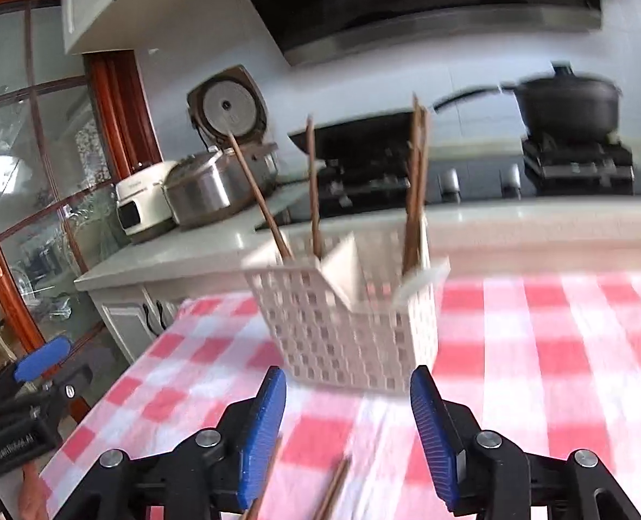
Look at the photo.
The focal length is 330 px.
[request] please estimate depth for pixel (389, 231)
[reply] Roughly 29.5 centimetres.
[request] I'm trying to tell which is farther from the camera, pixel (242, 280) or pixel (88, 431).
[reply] Pixel (242, 280).
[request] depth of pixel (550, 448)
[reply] Roughly 17.9 centimetres.
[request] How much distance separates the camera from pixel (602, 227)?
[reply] Roughly 30.9 centimetres.
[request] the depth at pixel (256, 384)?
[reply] Roughly 36.2 centimetres.
